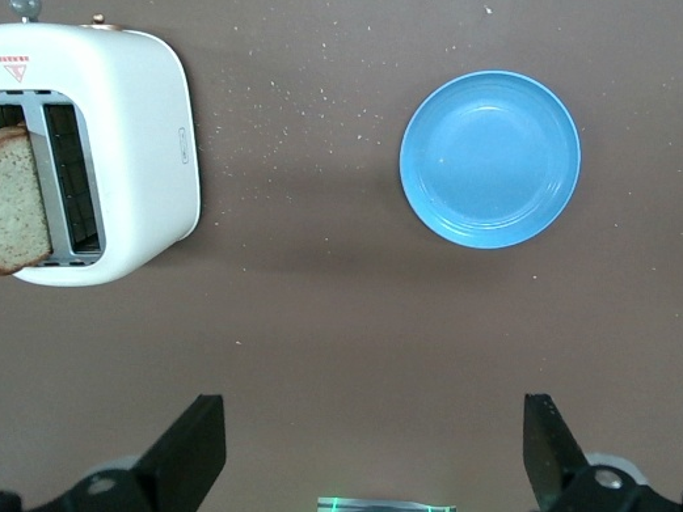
Sorting the image centre and the toaster by x descending, which comes first, the centre or the object?
the centre
Pulling the toaster to centre it in the picture: is the trailing edge its left or right side?
left
